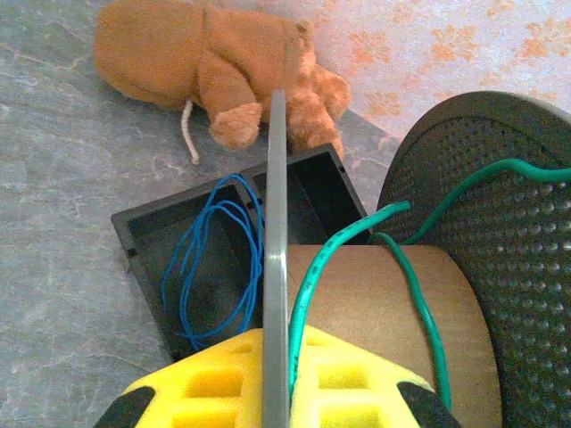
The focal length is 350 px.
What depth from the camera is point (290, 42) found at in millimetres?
360

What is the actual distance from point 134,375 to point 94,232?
14.2 cm

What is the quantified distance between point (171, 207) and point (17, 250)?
146 millimetres

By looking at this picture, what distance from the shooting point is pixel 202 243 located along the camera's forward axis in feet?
1.139

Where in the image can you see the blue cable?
[215, 259]

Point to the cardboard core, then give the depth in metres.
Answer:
[375,312], 0.123 metres

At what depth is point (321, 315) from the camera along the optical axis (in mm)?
118

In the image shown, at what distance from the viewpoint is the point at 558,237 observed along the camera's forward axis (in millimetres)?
103

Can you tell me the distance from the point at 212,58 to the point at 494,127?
0.279m

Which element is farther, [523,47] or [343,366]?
[523,47]

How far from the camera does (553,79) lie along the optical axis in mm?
412

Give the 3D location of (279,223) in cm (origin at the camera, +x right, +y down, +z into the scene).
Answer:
(0.0, 0.2, 6.8)

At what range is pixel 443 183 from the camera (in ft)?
0.516

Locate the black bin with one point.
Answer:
(129, 234)

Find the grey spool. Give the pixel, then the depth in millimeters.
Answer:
(508, 285), 120 millimeters

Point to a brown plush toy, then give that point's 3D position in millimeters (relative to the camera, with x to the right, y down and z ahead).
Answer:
(205, 62), at (-72, -145, 332)

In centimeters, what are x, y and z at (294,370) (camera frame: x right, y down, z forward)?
(0.3, 3.0, 6.8)

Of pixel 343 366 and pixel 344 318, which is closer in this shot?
pixel 343 366

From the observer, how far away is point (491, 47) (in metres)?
0.400

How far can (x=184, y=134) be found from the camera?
0.384m

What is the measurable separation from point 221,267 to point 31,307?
174 millimetres

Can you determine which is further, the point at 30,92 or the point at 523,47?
the point at 523,47

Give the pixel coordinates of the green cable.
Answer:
[301,308]
